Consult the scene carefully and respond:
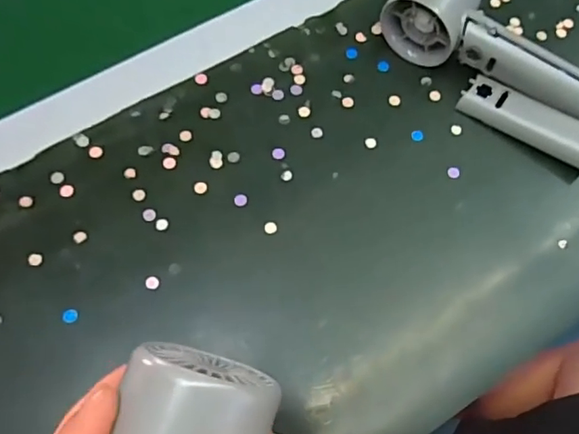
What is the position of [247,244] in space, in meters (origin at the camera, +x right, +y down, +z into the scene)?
(-0.025, 0.020, 0.358)

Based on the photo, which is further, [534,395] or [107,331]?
[534,395]

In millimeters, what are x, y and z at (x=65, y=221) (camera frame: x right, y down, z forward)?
(-143, 5, 378)

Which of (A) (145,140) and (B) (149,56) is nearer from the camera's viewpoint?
(A) (145,140)

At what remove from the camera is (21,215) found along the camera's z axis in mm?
385

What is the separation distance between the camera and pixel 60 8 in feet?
2.467

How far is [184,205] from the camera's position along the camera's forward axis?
0.374 meters

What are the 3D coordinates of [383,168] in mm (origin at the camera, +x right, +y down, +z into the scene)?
(70, -34, 373)

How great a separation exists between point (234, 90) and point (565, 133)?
24.2 centimetres

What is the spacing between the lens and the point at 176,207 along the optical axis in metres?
0.374

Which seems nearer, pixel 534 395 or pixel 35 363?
pixel 35 363

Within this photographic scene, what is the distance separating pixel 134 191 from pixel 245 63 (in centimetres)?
12.8

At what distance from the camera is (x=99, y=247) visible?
0.369 meters

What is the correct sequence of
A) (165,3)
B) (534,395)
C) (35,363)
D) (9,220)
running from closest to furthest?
(35,363)
(9,220)
(534,395)
(165,3)

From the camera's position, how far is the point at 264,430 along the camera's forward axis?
0.186 meters

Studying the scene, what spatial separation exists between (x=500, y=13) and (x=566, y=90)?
10.6 cm

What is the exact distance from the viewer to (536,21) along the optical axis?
1.347ft

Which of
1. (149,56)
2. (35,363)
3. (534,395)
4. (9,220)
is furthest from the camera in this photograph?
(534,395)

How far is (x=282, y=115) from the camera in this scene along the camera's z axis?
15.56 inches

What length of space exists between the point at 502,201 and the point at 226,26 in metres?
0.252

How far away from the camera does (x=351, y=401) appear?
314 mm

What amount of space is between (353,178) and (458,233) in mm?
83

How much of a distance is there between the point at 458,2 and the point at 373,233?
0.567 ft
